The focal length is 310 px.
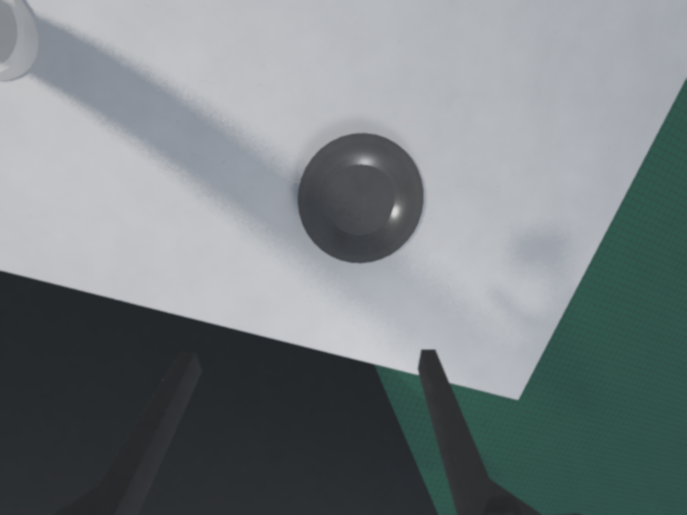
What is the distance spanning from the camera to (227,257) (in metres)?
0.384

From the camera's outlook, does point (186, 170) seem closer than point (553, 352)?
Yes

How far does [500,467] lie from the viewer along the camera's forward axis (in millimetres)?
1497

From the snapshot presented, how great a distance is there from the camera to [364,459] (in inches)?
26.57

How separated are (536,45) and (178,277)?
0.517 meters

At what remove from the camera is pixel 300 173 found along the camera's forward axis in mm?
373

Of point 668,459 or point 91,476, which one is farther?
point 668,459

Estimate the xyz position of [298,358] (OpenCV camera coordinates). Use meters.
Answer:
(-0.140, 0.311, 0.967)

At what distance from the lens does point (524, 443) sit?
1483 millimetres

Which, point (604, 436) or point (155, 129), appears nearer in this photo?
point (155, 129)

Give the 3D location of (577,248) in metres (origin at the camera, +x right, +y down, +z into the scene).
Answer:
(0.341, -0.013, 0.455)

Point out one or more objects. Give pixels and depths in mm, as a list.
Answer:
- plate (361, 197): 387 mm

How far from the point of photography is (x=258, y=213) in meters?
0.377

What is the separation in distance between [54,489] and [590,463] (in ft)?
6.995

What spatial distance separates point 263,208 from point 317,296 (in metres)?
0.131

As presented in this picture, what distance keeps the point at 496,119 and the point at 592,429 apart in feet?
6.010

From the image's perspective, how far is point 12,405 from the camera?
51.9 cm

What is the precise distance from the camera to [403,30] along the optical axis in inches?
13.88
